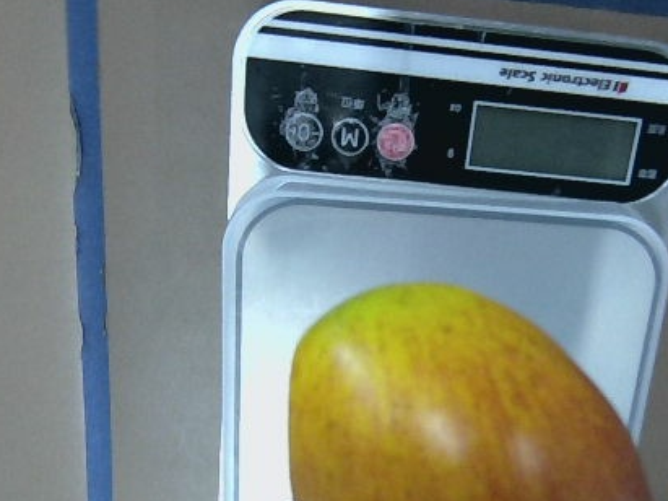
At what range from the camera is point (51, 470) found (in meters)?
0.319

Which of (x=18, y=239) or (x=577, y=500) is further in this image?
(x=18, y=239)

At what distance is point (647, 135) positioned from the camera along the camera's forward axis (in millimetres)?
244

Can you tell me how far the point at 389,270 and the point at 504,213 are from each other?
43 mm

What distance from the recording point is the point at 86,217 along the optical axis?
0.281 meters

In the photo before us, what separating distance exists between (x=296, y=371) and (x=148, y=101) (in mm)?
154

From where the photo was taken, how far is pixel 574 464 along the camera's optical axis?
0.376ft

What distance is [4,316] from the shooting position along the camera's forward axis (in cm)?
29.5

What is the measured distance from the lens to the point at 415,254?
254mm

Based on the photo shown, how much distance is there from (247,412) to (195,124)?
0.336 ft

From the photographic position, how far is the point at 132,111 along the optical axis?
0.880 feet

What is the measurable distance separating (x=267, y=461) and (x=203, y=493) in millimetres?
55

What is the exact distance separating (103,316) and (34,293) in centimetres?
2.5

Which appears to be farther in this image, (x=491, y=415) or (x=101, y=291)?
(x=101, y=291)

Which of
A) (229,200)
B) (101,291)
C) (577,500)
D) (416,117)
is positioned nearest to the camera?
(577,500)

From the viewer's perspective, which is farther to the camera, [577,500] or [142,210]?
[142,210]

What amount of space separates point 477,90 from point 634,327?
0.332 ft

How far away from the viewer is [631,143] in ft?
0.803

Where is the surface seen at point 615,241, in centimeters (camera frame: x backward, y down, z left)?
(-25.1, -0.3, -9.5)

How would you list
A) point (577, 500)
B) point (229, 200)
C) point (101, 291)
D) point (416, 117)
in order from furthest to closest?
point (101, 291) > point (229, 200) > point (416, 117) > point (577, 500)

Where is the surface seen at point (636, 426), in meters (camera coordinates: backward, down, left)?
(-0.275, 0.066, -0.114)

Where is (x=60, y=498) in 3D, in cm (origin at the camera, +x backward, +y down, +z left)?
(-32.4, 10.4, 11.4)

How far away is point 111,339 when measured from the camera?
29.7cm
